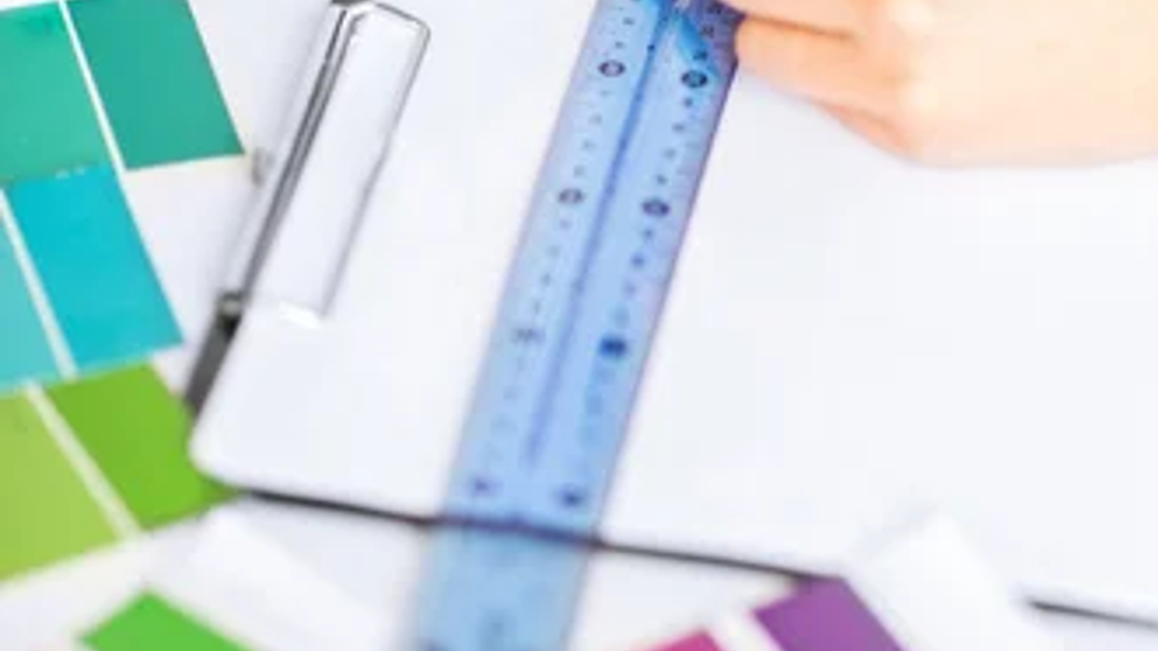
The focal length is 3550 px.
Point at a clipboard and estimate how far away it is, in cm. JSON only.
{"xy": [393, 208], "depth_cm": 106.9}
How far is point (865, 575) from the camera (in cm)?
100.0
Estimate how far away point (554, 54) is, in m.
1.113
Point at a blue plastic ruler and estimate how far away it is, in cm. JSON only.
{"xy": [575, 323], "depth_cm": 104.2}
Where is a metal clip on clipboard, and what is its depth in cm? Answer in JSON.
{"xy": [320, 180], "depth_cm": 107.3}
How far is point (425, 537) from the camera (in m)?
1.004
